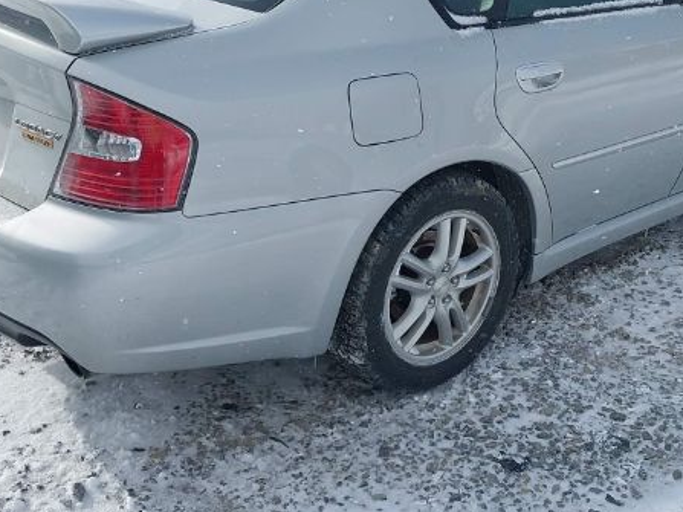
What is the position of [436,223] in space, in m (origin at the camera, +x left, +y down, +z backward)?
(-0.27, -0.09, -2.84)

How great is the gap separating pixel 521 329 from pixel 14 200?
173 cm

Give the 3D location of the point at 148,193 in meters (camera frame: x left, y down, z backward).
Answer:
(0.45, -0.15, -2.34)

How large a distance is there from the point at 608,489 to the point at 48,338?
1496mm

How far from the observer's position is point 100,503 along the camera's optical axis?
2642mm

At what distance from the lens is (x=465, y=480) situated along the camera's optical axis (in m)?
2.69

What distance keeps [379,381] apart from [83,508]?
87cm

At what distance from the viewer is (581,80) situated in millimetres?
3019

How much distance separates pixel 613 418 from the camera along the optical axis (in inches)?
115

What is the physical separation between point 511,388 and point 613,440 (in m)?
0.37

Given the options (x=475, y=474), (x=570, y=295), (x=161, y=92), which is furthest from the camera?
(x=570, y=295)

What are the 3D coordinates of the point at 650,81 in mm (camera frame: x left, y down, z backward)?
(-1039, -584, -3231)

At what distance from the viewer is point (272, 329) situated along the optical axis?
263cm

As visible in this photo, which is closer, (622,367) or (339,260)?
(339,260)

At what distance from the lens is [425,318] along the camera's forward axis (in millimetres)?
2962

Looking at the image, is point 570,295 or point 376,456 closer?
point 376,456

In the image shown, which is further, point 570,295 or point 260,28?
point 570,295

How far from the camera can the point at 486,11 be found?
9.38 feet

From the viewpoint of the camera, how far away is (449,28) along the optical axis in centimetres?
274

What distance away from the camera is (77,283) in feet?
7.71

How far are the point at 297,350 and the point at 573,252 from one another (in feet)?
3.70

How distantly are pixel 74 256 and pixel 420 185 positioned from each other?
3.16ft

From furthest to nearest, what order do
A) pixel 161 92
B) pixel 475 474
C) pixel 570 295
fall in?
pixel 570 295
pixel 475 474
pixel 161 92
